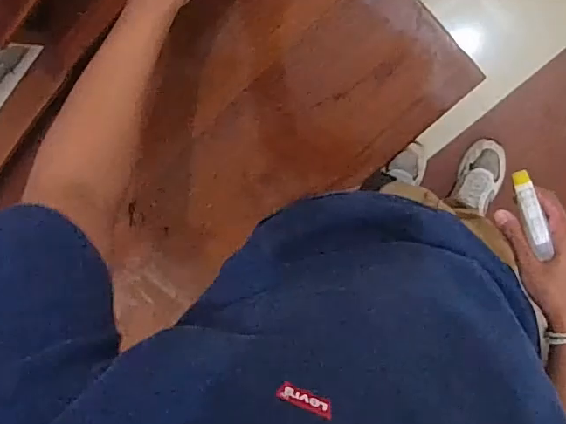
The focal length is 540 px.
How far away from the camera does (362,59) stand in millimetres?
657

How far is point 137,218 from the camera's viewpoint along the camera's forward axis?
78.1 centimetres

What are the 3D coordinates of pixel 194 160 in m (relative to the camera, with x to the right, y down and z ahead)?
(-0.124, -0.071, 0.742)

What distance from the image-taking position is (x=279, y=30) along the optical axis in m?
0.68

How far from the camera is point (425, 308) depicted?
1.093 feet

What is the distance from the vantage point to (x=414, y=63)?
0.65 meters

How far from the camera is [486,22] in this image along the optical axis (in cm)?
126.0

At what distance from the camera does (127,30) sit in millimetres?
464

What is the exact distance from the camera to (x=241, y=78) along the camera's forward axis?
0.70 metres

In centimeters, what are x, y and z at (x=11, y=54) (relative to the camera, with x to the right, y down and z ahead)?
(-38.2, -21.1, 66.0)

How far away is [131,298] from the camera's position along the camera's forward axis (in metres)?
0.82
